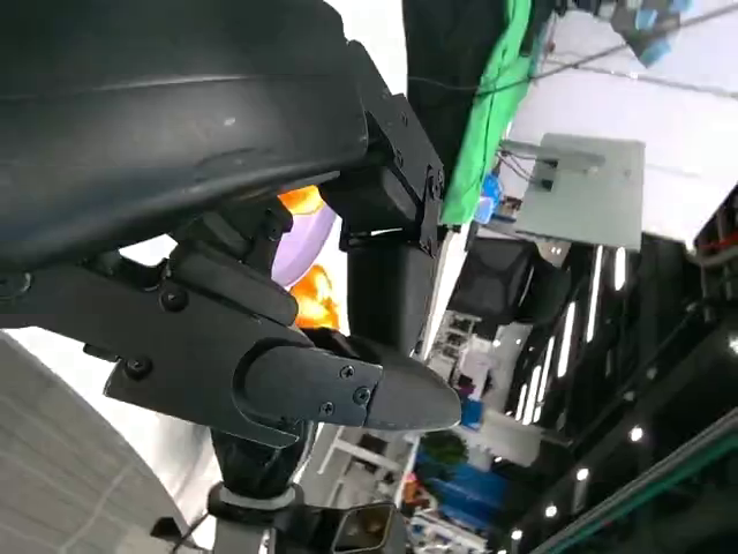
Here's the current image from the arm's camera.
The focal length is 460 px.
Determine whether the spot at (609, 282) or the spot at (637, 383) is closer to the camera. spot at (637, 383)
Find the distance between the spot at (562, 142) and the spot at (609, 282). I need it in m. Leave out the unit. 4.0
I'd like to know which is nearer the camera: the spot at (597, 351) or the spot at (103, 537). spot at (103, 537)
